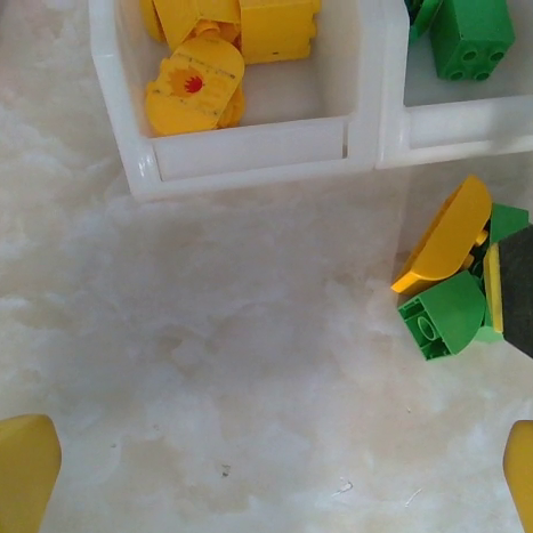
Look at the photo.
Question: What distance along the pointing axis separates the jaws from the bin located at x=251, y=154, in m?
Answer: 0.143 meters.

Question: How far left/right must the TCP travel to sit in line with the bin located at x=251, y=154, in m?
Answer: Left by 0.014 meters.

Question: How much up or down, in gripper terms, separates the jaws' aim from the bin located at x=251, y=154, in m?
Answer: Up by 0.032 meters.

